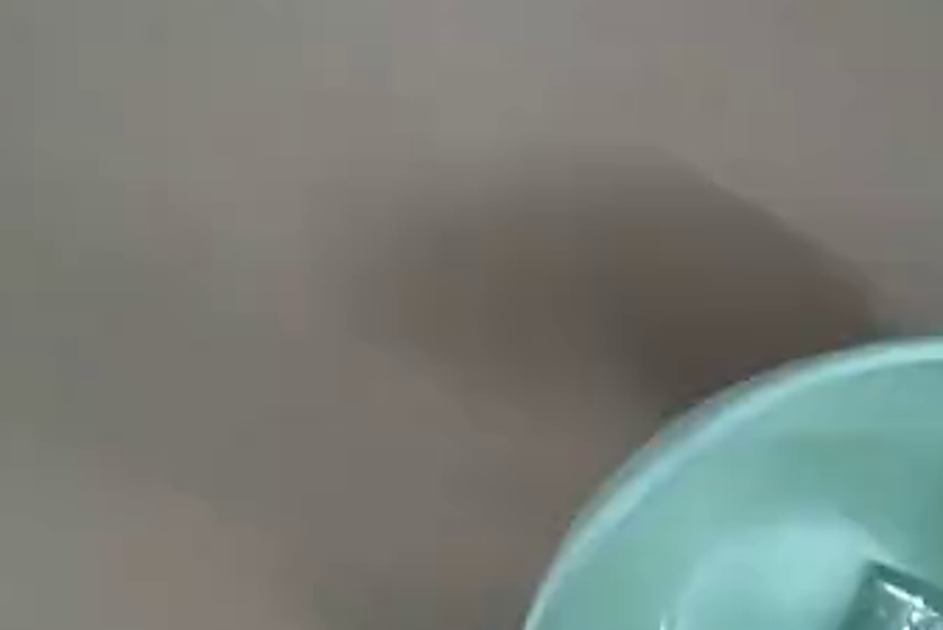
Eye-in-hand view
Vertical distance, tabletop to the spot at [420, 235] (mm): 0
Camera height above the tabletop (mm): 205
